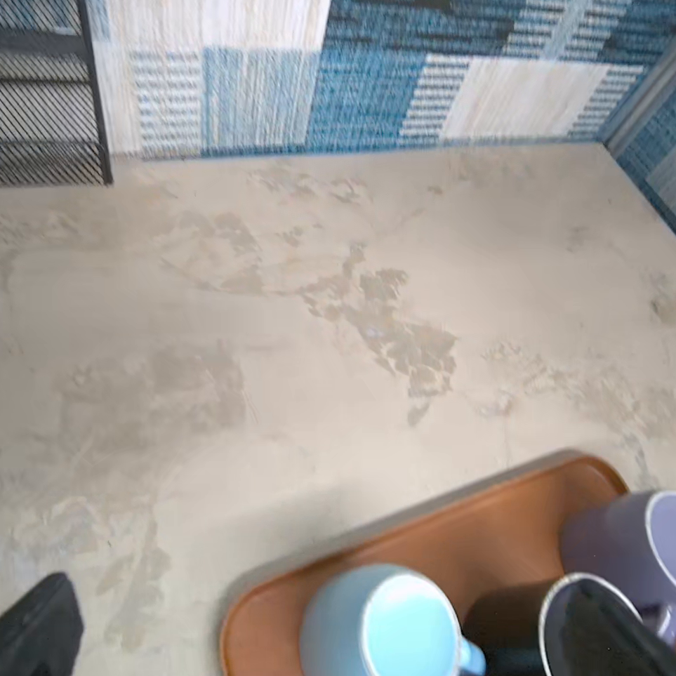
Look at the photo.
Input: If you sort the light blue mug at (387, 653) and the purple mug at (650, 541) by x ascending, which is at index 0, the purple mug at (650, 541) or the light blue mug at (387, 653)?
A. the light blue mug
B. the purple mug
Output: A.
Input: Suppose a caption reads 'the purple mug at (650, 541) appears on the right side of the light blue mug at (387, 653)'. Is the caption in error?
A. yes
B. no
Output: B.
